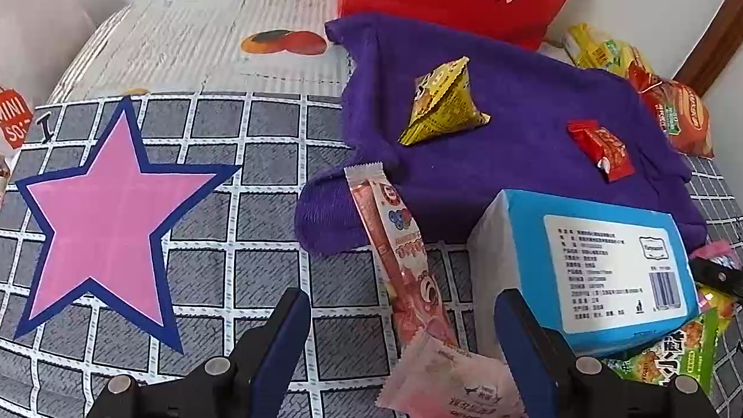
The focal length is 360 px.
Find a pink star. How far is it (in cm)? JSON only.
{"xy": [105, 215], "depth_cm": 17.1}
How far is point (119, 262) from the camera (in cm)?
16.1
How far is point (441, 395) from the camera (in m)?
0.14
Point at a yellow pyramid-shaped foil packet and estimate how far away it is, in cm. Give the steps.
Location: (442, 109)
Edges: (425, 75), (446, 134)
Span in pixels = sqrt((446 - 425)^2 + (134 - 75)^2) = 63 px
Actual span: about 4.4 cm
Distance from the camera = focal length * actual span / span in pixels = 360 * 4.4 / 63 = 25.1 cm
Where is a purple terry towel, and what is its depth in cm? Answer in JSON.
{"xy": [449, 178], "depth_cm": 25.1}
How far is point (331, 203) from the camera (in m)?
0.19
